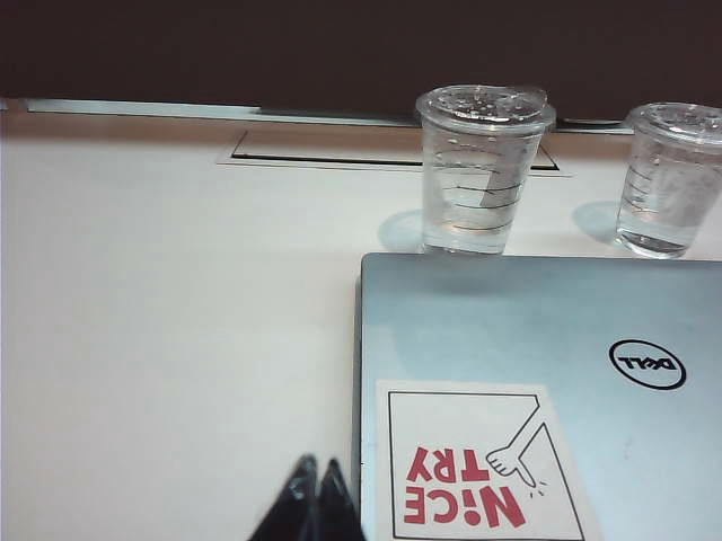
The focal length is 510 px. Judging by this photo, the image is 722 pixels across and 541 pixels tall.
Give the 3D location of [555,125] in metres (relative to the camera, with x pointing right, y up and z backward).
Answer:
(0.258, 0.204, -0.716)

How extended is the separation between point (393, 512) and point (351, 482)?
1.35 inches

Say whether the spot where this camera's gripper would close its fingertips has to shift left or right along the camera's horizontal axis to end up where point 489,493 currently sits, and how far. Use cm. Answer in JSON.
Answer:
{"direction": "right", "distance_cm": 6.1}

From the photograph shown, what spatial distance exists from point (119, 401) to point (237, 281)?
0.409 feet

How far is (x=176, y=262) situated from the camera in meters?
0.401

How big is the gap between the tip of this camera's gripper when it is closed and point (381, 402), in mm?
175

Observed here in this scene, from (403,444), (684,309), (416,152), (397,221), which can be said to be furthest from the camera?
(416,152)

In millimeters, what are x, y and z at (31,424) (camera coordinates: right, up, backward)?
(-177, -80, -268)

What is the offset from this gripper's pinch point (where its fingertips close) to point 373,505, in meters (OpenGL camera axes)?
(0.011, -0.062, -0.124)

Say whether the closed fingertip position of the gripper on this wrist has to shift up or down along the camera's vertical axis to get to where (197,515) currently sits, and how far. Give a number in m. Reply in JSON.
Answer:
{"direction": "down", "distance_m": 0.071}

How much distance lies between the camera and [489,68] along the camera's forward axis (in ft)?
2.130

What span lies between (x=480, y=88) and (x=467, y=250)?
0.390 ft

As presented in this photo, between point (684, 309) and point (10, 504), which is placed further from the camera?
point (684, 309)

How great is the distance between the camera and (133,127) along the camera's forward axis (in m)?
0.659

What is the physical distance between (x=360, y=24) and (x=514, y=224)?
0.326 m

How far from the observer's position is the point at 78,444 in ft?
0.849

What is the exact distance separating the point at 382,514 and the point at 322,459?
50 mm

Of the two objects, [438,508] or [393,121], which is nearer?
[438,508]

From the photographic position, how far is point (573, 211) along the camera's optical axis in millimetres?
506

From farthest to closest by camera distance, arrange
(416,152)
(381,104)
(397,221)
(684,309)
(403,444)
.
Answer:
(381,104) > (416,152) > (397,221) > (684,309) > (403,444)

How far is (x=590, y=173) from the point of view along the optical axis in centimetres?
59.0

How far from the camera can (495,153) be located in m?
0.345

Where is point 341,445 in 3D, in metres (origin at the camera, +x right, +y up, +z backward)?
(-0.015, -0.089, -0.263)

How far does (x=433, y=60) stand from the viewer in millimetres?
644

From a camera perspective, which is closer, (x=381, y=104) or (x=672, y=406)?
(x=672, y=406)

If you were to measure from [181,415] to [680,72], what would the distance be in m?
0.704

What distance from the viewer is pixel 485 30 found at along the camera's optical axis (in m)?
0.623
